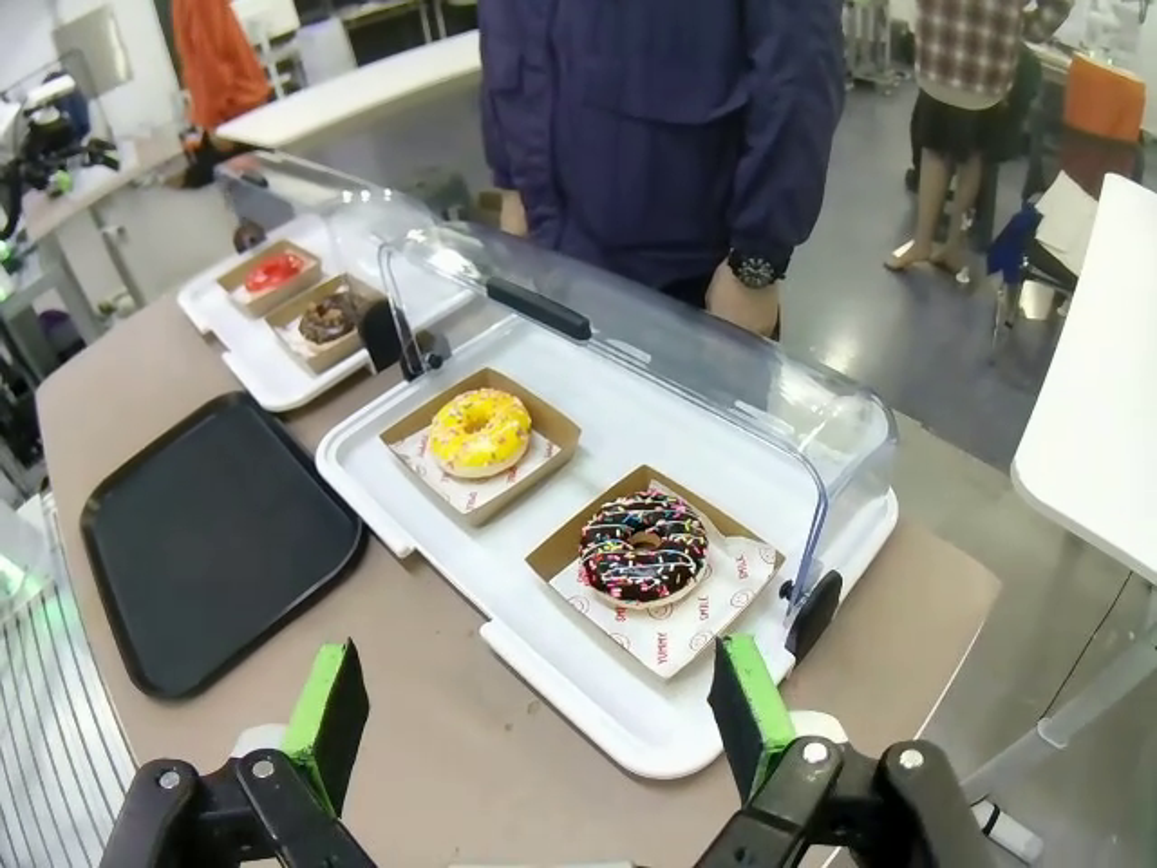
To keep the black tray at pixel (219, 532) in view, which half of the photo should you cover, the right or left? right
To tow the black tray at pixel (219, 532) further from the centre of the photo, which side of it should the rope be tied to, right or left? left
